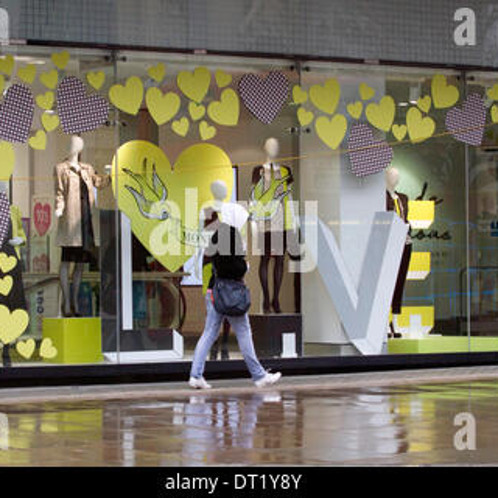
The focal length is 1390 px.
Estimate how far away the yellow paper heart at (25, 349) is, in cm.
1562.5
